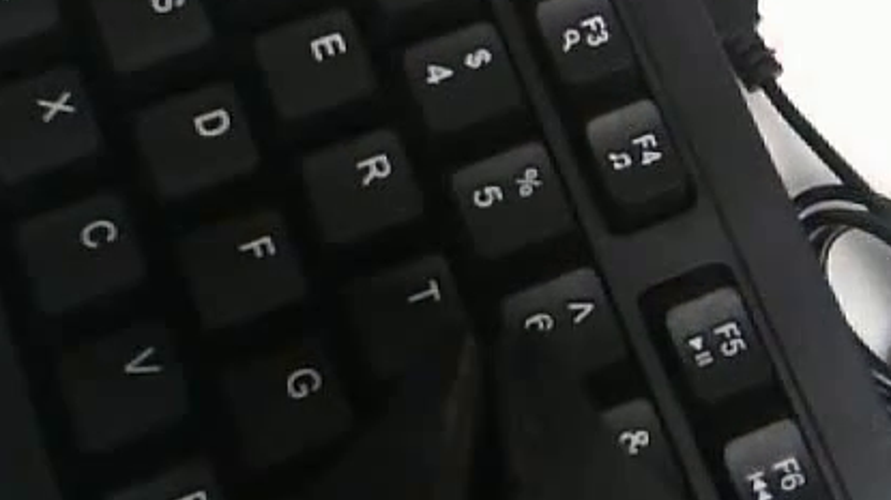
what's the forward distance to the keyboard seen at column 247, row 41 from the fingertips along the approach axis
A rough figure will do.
5 cm

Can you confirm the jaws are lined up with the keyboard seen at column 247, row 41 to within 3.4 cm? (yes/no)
no

